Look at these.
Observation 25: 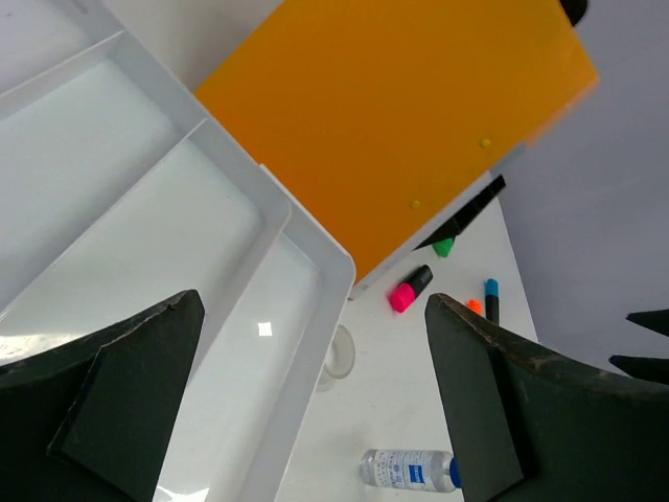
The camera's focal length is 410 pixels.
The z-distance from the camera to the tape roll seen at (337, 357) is 398 mm.
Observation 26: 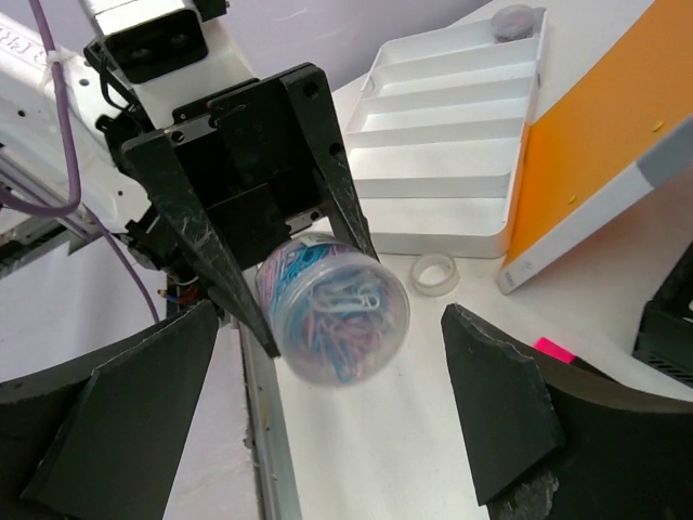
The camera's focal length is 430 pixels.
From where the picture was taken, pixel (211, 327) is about 147 mm away.
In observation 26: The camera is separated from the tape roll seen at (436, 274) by 482 mm.
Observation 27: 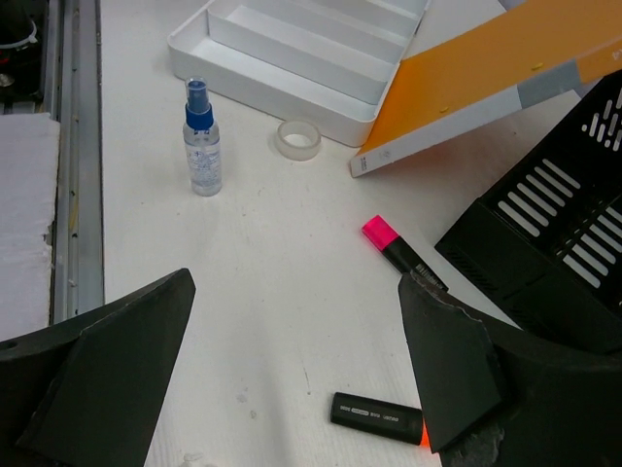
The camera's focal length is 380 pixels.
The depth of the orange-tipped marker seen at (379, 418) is 302 mm.
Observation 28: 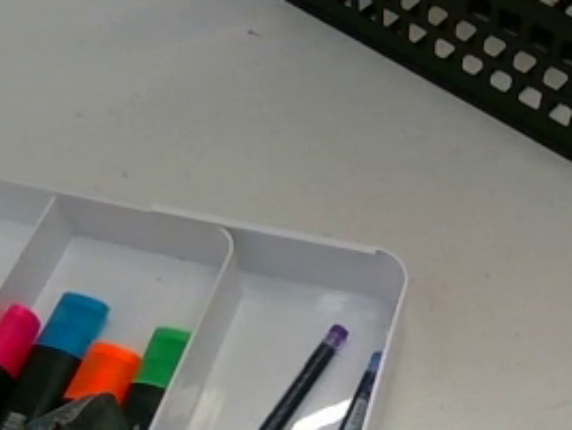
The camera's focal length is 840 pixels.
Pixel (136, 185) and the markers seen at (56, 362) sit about 132 mm from each other.
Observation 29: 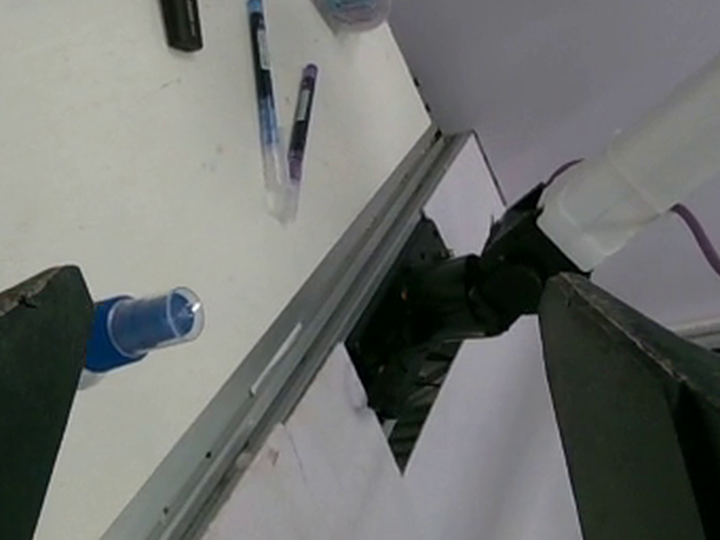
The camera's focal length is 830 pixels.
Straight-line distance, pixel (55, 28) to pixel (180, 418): 208 mm.
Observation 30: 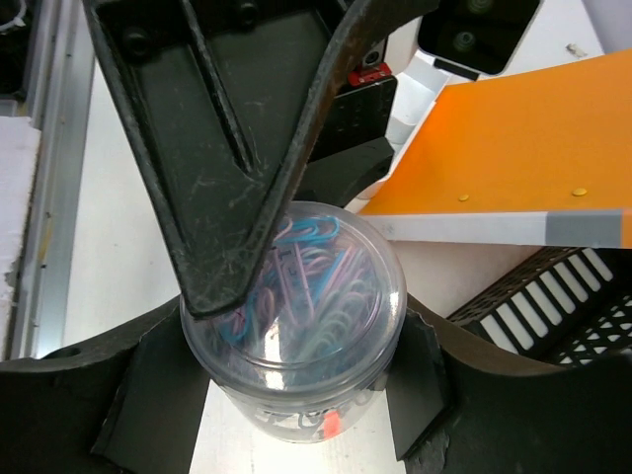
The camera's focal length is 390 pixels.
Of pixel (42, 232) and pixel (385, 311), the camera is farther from pixel (42, 232).
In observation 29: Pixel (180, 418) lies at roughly 429 mm from the camera.
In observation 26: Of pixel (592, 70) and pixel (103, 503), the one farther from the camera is pixel (592, 70).
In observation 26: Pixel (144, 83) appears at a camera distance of 194 mm.
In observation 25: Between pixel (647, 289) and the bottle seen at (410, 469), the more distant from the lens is pixel (647, 289).
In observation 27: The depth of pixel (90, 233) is 366 mm.
